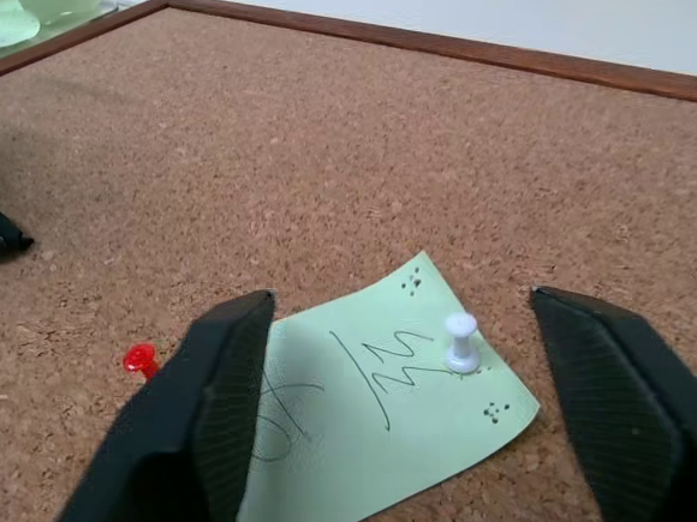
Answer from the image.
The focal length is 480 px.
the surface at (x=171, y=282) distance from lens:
13.1 centimetres.
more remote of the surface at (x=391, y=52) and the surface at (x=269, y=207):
The surface at (x=391, y=52).
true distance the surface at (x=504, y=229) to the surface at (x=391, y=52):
13.5 centimetres.
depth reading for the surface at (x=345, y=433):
9.6 centimetres.
